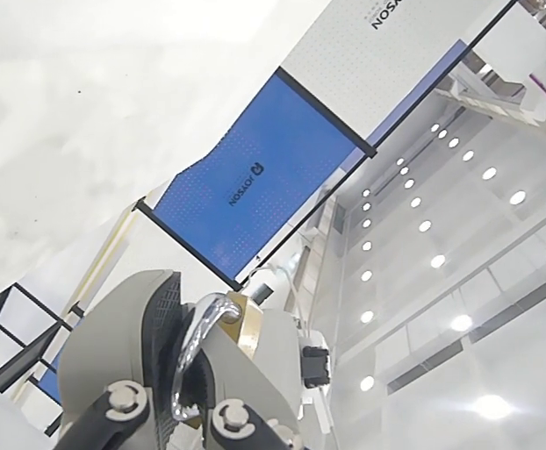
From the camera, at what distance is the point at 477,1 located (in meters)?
2.941

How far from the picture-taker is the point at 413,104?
3231 mm

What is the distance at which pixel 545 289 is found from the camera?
6970mm

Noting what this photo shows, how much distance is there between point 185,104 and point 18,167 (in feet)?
0.687

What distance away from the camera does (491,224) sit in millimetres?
8250

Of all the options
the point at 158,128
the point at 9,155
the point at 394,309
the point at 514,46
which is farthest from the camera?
the point at 394,309

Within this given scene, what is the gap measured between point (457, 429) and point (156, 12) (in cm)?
748.0

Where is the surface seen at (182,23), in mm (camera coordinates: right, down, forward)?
(-51, -110, 250)

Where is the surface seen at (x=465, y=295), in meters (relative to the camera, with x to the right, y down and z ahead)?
(3.277, 1.221, 7.747)

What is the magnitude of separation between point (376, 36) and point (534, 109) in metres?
5.823

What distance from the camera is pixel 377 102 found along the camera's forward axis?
10.737ft

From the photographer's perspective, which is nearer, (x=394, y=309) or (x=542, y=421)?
(x=542, y=421)

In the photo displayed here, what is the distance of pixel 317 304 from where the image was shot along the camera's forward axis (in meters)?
9.342

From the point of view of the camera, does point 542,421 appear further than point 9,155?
Yes

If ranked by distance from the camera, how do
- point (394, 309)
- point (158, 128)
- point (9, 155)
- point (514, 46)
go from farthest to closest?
point (394, 309) > point (514, 46) > point (158, 128) > point (9, 155)

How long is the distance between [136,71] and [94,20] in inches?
2.82

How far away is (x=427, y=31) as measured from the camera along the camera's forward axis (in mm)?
3054

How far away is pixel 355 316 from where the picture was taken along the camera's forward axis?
8982 millimetres

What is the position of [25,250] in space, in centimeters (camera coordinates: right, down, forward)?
(-18.3, 1.5, 28.9)

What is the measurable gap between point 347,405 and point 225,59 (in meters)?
8.297

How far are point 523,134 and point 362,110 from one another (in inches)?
269.17

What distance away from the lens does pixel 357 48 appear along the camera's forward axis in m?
3.183

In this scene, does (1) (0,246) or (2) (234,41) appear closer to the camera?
(1) (0,246)
